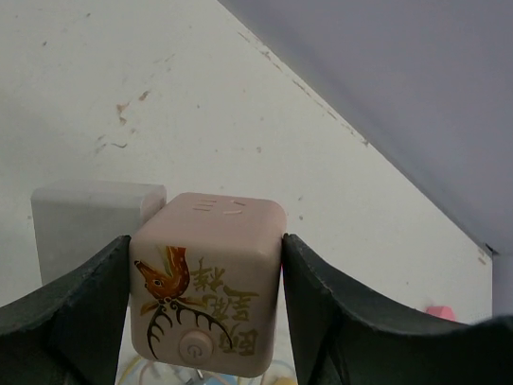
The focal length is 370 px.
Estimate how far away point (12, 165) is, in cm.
31.8
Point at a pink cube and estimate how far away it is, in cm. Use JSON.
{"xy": [205, 282], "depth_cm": 13.0}
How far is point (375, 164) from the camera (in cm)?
62.6
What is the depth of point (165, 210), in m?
0.156
